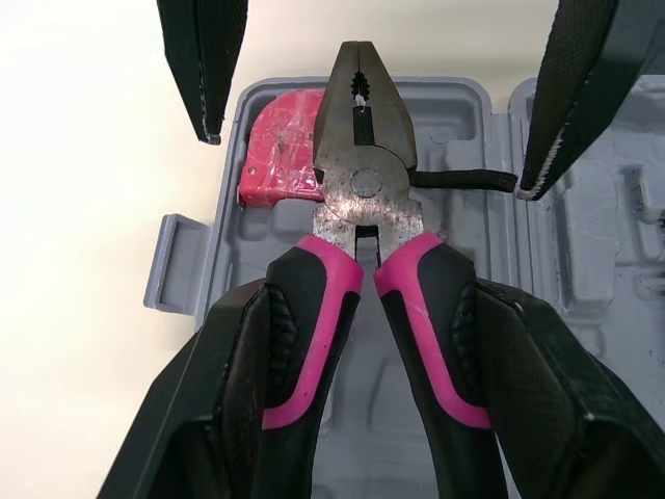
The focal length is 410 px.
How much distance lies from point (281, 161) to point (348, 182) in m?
0.08

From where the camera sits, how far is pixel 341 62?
0.12 metres

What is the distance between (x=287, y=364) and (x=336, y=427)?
92 millimetres

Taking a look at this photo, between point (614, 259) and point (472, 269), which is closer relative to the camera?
point (472, 269)

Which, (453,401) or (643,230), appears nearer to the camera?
(453,401)

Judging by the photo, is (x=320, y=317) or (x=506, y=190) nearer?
(x=320, y=317)

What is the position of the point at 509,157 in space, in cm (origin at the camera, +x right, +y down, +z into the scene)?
(7.4, -4.0, 17.4)

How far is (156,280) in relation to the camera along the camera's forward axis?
0.16 m

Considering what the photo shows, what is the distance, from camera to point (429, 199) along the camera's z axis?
0.605ft

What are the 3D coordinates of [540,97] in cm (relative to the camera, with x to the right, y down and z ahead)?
(4.6, -3.5, 9.2)

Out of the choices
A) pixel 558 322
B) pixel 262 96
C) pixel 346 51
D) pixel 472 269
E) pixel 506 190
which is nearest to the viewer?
pixel 558 322

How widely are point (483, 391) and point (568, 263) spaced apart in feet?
0.35

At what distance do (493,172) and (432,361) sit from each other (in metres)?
0.10

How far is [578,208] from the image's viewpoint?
167 millimetres

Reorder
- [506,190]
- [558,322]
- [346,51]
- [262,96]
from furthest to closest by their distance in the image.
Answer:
1. [262,96]
2. [506,190]
3. [346,51]
4. [558,322]

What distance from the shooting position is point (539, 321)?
0.220ft

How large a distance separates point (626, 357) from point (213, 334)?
0.537 ft

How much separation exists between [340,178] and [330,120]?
0.02 m

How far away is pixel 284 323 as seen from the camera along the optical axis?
8.4cm

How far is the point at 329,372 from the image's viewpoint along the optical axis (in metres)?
0.08

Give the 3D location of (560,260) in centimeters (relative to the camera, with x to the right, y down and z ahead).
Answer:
(9.0, 0.4, 16.4)

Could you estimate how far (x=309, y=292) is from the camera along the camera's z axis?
3.41 inches

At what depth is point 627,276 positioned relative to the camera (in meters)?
0.17
